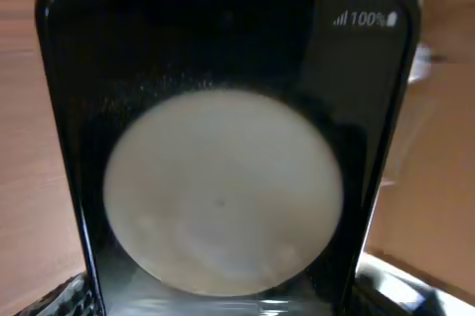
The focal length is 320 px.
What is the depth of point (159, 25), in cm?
6.1
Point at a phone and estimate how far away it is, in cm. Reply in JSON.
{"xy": [311, 56], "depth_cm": 6.3}
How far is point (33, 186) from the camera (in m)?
0.17
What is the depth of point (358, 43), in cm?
6.2
